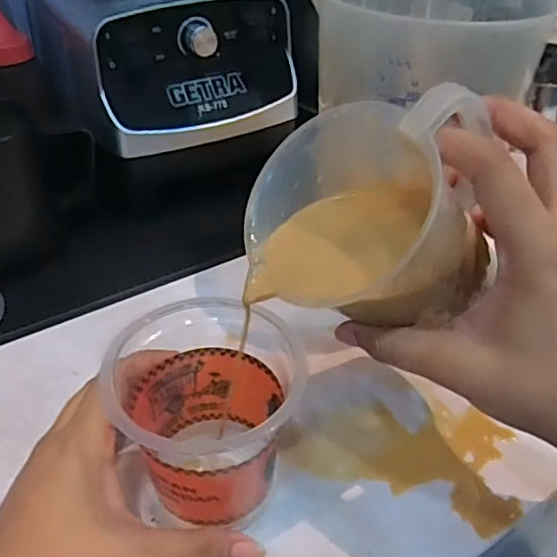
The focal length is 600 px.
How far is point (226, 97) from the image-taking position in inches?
19.94

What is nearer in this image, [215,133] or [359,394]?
[359,394]

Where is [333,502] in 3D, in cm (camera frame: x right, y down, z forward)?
(3.0, 12.5, 33.2)

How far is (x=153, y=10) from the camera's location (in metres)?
0.46

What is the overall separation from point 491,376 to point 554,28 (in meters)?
0.22

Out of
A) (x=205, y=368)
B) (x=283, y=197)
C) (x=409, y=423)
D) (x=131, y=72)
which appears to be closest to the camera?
(x=283, y=197)

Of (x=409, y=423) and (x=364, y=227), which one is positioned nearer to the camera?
(x=364, y=227)

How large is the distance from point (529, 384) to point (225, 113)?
0.35 m

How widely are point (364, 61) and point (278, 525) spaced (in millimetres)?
267

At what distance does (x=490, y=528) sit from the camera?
1.049 feet

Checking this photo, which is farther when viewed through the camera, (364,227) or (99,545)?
(364,227)

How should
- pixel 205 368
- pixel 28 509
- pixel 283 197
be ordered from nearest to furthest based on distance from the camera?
pixel 28 509 → pixel 283 197 → pixel 205 368

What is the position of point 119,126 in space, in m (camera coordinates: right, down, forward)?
(-0.125, -0.120, 0.470)

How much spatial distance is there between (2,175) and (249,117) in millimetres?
206

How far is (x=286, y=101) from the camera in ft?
1.73

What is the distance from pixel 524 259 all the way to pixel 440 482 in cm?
16.1

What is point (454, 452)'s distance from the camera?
35.8 cm

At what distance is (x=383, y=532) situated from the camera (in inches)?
12.61

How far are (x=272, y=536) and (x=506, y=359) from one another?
15.8 cm

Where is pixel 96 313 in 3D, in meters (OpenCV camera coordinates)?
(-0.134, 0.026, 0.438)

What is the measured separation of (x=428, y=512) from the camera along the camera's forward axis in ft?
1.07

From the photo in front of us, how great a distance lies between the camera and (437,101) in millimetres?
249

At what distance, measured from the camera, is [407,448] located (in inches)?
14.00
